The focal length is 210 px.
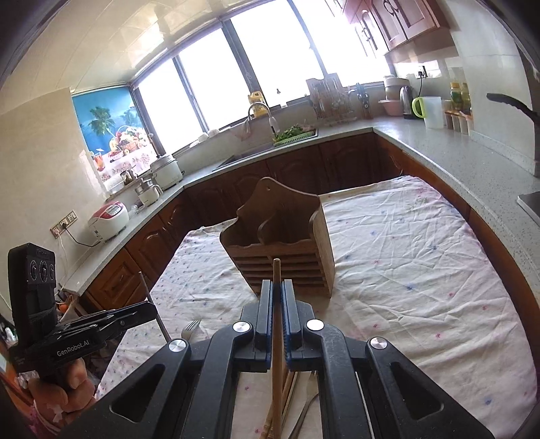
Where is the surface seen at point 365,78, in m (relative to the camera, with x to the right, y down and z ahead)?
(0.813, -1.375, 1.354)

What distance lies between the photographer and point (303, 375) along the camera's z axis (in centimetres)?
21.8

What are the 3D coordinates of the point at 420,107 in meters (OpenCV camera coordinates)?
(0.705, -0.599, 0.685)

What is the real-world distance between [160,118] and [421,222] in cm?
263.1

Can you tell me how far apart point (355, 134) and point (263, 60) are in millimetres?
1240

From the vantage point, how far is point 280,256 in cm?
28.9

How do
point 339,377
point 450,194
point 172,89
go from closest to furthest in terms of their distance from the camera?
point 339,377, point 450,194, point 172,89

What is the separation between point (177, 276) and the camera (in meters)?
0.52

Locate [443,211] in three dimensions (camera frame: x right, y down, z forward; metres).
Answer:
(0.367, -0.044, 0.340)

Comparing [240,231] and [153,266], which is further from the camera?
[153,266]

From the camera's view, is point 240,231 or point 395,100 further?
point 395,100

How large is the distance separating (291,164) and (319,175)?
19.4 cm

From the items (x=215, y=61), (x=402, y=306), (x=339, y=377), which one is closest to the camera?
(x=339, y=377)

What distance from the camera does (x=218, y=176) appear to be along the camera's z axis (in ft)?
4.65

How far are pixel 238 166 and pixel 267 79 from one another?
101.9cm

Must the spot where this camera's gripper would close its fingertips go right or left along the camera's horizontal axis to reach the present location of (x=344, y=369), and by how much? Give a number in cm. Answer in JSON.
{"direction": "right", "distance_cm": 2.2}

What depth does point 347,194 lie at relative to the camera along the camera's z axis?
54.6 centimetres

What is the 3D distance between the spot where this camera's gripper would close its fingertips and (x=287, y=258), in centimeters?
15.9

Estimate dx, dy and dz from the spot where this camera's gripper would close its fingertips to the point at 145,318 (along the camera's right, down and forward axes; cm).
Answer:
(-12.3, 4.5, 2.7)

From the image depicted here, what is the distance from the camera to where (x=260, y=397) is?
0.21 meters

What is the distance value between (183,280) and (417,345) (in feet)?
1.71

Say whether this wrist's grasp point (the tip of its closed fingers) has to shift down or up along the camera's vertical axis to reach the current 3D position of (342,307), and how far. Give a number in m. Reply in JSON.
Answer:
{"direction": "down", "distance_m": 0.077}

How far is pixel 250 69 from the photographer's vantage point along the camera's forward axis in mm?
1513

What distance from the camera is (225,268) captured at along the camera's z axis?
47.5cm

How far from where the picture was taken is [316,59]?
136.8 cm

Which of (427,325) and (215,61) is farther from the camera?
(215,61)

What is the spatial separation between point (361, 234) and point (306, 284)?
0.18 meters
